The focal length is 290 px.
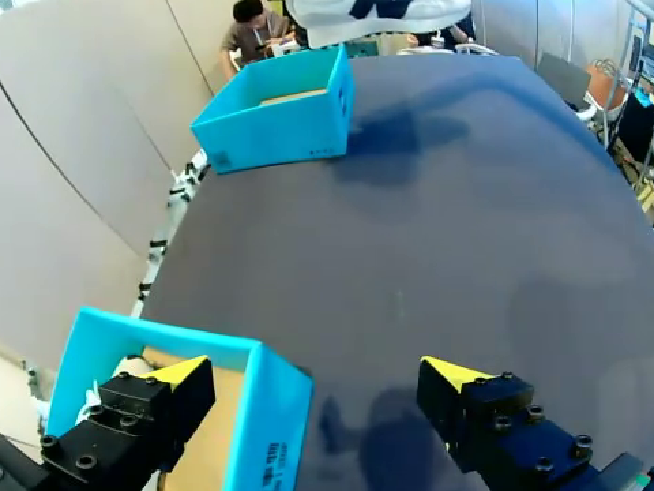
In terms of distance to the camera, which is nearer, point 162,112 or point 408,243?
point 408,243

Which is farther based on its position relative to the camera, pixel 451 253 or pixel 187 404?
pixel 451 253

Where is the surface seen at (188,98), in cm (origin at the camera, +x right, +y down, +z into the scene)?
(-112.7, -121.9, 196.1)

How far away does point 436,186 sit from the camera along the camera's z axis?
0.450m

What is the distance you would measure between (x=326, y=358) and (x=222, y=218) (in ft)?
1.096

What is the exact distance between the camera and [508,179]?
0.424m

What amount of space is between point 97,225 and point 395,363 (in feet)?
4.975

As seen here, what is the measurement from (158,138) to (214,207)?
171.1 centimetres

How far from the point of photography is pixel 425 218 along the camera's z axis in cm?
41.5

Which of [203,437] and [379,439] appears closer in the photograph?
[379,439]

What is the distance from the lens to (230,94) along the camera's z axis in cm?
65.4

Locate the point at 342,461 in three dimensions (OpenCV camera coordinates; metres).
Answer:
(0.019, 0.231, 0.246)

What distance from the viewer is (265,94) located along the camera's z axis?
31.66 inches

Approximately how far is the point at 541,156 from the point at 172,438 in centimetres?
65.4

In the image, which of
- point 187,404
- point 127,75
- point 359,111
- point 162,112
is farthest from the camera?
point 162,112

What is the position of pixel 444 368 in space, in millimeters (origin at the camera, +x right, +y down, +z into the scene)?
(44, 45, 94)

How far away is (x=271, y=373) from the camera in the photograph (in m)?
0.217

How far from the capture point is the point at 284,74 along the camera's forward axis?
74.2 cm

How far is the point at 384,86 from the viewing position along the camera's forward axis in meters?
0.716

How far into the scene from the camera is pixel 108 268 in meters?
1.182

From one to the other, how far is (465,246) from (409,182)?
15.5 centimetres

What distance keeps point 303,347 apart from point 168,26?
2.533 metres

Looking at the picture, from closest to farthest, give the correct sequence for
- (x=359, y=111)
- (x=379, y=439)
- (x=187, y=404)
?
(x=187, y=404) < (x=379, y=439) < (x=359, y=111)
